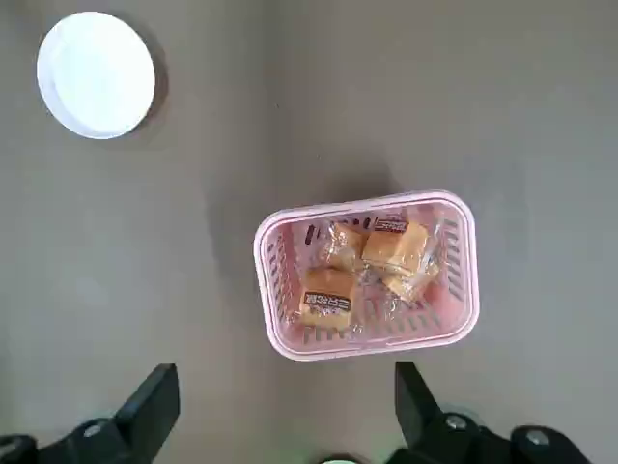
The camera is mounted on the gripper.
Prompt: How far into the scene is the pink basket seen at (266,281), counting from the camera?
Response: 18.6 inches, roughly.

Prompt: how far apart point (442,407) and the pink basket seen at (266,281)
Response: The distance is about 16.9 inches.

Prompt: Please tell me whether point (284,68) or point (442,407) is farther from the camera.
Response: Farther: point (442,407)

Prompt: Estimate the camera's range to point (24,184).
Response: About 24.4 inches.

